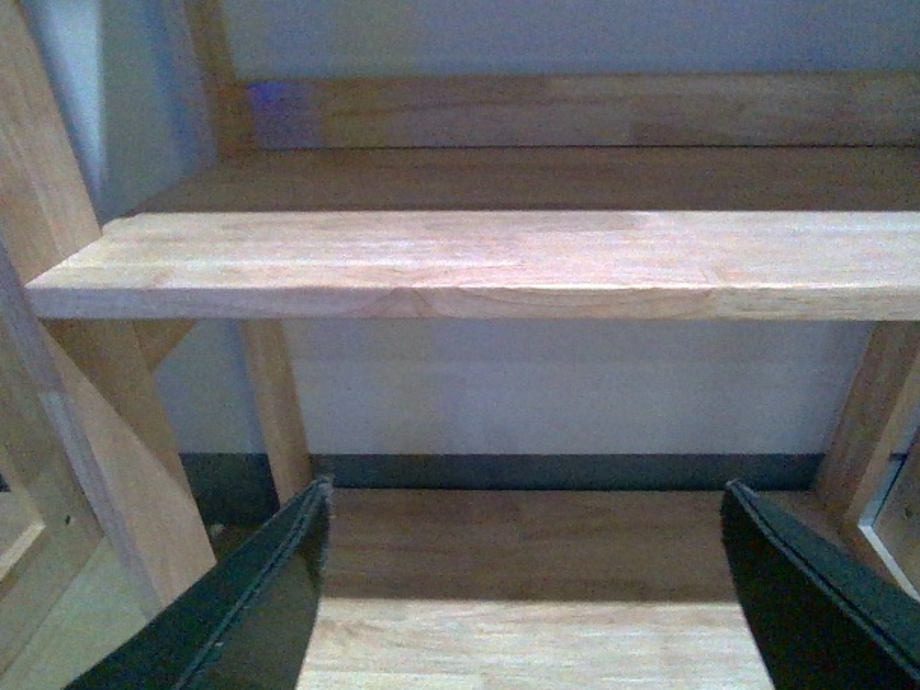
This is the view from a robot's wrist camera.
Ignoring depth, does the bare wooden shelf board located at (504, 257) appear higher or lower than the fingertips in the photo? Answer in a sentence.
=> The bare wooden shelf board located at (504, 257) is higher in the photo.
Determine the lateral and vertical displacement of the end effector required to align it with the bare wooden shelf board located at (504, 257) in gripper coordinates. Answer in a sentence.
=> The sideways and vertical offset from the gripper's axis to the bare wooden shelf board located at (504, 257) is 0.007 m right and 0.032 m down.
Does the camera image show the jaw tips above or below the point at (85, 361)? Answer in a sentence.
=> The jaw tips appear below the point at (85, 361) in the camera image.
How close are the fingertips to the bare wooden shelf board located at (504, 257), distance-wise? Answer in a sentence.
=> The bare wooden shelf board located at (504, 257) sits 0.212 m from the gripper's fingertips.
